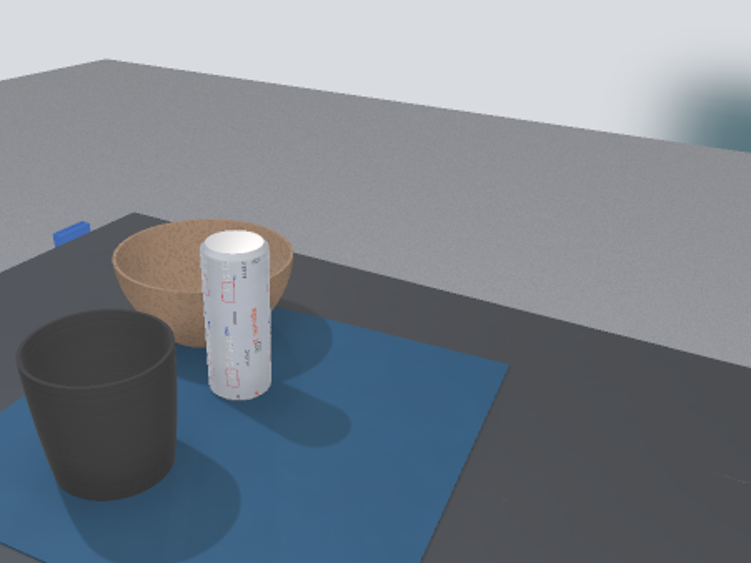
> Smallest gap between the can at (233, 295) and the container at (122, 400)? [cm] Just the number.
5.2
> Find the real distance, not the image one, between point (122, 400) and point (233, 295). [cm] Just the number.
13.1
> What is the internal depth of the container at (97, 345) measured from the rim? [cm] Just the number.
9.4
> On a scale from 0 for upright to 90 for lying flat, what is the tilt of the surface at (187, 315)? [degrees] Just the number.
19
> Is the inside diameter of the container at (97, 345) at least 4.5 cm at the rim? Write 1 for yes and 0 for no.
1
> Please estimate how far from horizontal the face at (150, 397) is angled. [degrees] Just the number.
88
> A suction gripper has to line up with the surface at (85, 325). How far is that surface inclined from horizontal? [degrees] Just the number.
89
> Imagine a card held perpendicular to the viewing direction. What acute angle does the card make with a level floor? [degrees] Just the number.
64
